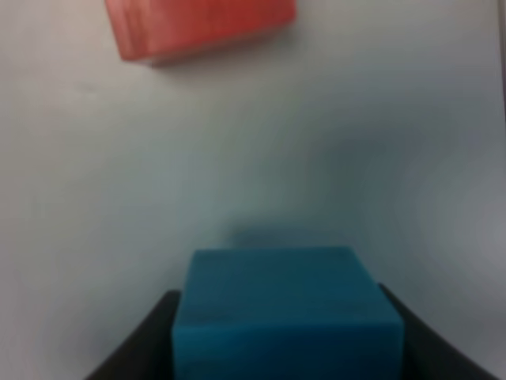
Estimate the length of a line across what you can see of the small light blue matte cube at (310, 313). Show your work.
Actual span ~ 4.2 cm
Edge pixels: (177, 313), (397, 313)
Apparent span = 397 - 177 = 220 px
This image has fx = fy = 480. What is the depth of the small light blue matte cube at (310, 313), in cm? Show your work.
Depth = focal length * actual span / apparent span = 480 * 4.2 / 220 = 9.2 cm
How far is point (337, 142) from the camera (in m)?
0.154
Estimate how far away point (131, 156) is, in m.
0.146
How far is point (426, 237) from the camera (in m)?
0.165
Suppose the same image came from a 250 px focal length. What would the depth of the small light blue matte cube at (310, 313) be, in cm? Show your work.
Depth = focal length * actual span / apparent span = 250 * 4.2 / 220 = 4.8 cm
